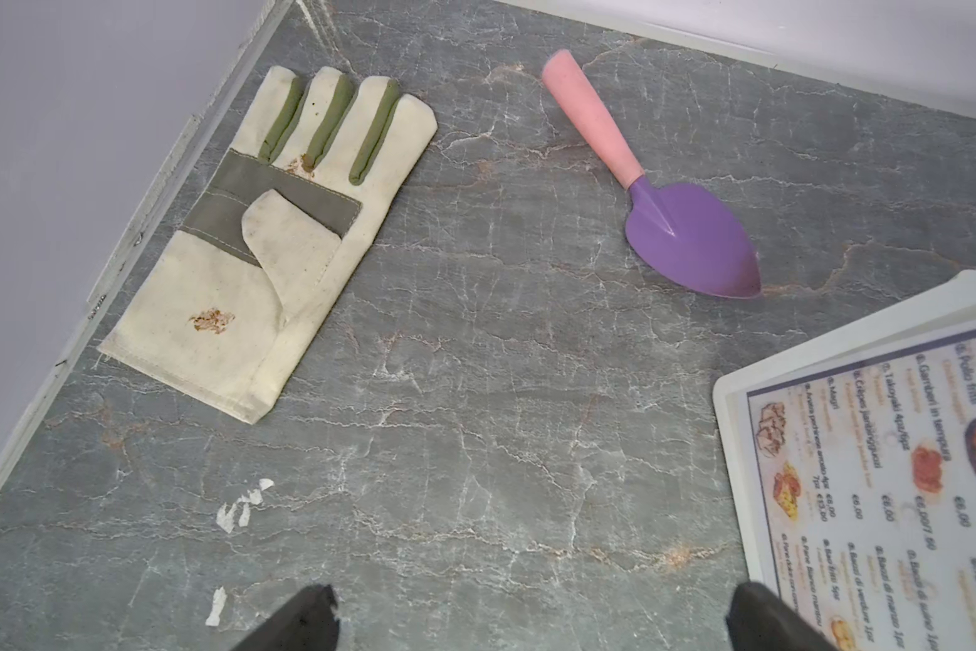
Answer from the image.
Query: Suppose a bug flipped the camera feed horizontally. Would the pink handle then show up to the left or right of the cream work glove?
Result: left
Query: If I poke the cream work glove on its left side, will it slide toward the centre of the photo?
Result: yes
